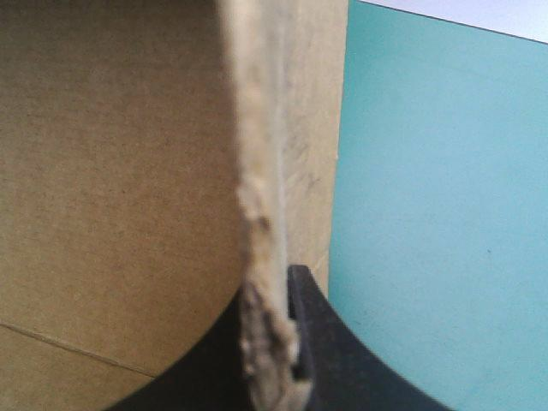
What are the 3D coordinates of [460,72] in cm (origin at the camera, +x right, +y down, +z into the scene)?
(17.5, -10.6, 39.9)

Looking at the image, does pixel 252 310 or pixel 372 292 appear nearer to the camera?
pixel 252 310

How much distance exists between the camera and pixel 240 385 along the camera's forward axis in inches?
2.57

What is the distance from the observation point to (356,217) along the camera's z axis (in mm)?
361

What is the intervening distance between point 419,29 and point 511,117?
0.402ft

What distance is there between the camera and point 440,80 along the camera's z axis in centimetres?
39.8

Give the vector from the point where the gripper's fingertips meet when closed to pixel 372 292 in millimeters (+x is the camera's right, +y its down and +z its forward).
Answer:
(78, 53, 217)

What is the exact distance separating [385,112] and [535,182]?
0.136 meters

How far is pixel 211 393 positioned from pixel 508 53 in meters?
0.437

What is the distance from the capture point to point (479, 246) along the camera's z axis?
0.341m

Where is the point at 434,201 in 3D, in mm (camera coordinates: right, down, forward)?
(136, 14, 358)

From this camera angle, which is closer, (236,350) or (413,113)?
(236,350)

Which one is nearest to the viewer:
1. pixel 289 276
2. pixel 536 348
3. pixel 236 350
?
pixel 236 350

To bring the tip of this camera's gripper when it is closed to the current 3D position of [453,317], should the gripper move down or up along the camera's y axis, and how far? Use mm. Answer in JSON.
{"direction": "down", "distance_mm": 68}

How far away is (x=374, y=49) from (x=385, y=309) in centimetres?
24.5

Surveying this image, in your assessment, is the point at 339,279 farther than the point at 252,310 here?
Yes

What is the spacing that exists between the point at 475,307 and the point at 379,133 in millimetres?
163

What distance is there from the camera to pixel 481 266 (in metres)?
0.336

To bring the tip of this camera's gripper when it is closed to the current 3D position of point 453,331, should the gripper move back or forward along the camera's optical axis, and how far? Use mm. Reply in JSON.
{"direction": "forward", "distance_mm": 199}

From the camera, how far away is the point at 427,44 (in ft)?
1.353

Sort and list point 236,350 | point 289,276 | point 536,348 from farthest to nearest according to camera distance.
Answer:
point 536,348 > point 289,276 > point 236,350

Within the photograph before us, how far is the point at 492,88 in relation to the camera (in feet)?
1.276

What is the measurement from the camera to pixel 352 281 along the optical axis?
34.5cm

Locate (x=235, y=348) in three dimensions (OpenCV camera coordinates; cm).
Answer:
(-0.7, 3.0, 7.8)

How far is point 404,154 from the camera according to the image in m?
0.375

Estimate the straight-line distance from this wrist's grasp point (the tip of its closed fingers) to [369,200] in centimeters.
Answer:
25.6

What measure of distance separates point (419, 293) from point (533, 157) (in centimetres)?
15.3
